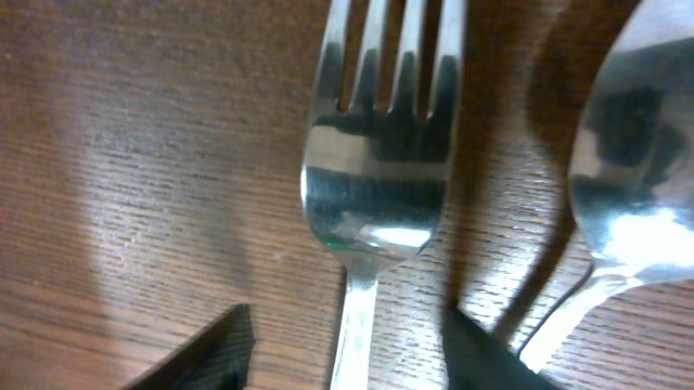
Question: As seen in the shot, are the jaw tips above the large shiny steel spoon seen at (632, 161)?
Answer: No.

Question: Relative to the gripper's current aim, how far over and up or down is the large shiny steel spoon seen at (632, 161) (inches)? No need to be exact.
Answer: Shift it 2 inches right and 2 inches up.

